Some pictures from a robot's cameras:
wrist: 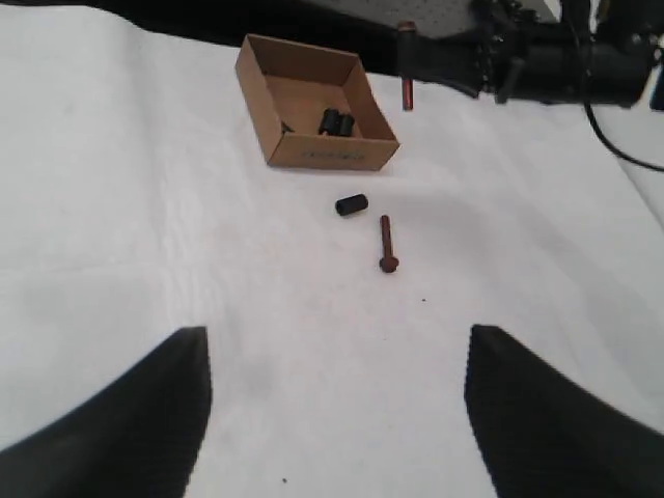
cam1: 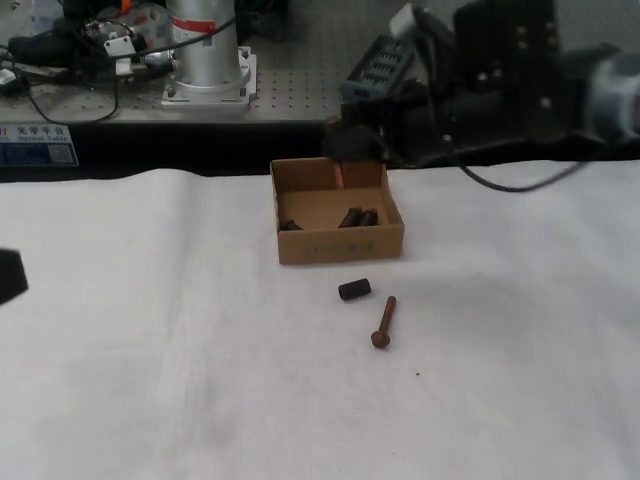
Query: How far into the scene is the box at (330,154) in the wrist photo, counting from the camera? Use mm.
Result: 567
